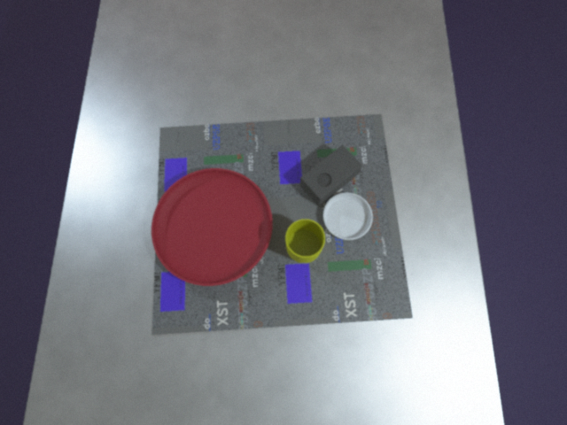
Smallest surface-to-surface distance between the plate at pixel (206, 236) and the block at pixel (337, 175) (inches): 2
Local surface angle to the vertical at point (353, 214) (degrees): 90
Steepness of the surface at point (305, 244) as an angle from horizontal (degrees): 0
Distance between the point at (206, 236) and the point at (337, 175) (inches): 8
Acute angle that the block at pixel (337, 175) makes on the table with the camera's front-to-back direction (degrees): 53
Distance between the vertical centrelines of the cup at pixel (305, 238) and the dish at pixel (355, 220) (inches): 3
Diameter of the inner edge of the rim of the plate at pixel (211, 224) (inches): 7
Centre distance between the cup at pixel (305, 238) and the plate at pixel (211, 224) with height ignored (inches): 5
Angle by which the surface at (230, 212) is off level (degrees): 0
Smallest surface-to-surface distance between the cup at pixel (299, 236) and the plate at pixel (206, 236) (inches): 1
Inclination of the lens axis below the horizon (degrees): 73
